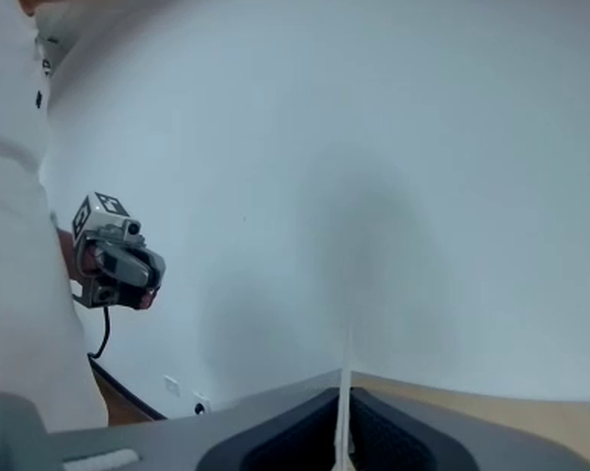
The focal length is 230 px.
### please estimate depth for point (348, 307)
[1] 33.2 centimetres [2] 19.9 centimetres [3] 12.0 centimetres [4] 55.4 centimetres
4

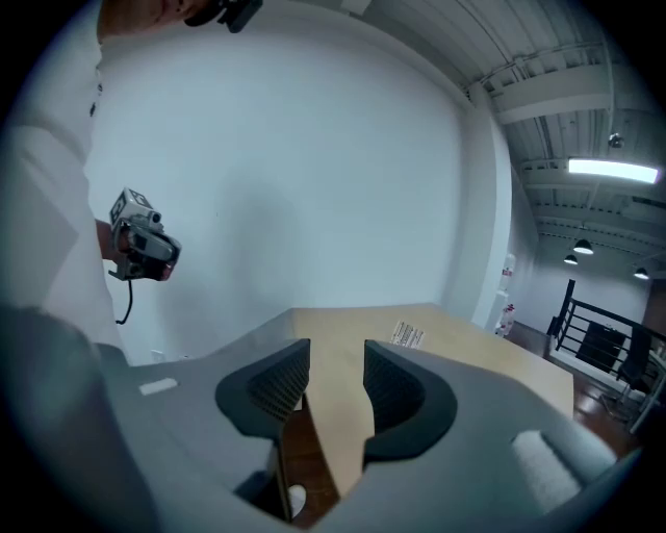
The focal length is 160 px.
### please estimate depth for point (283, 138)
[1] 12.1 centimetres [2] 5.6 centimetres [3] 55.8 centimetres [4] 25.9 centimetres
3

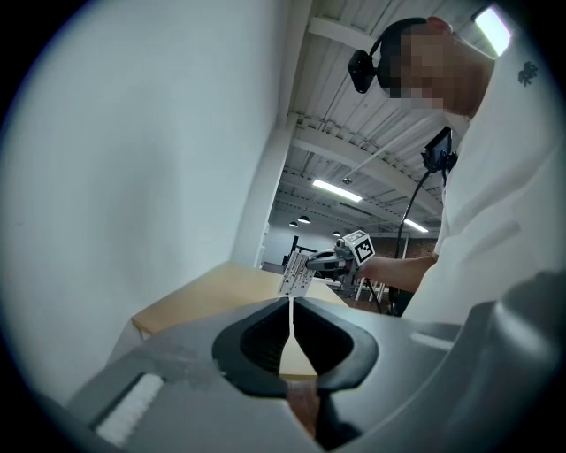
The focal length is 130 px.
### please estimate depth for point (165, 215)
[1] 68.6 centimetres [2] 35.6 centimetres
2

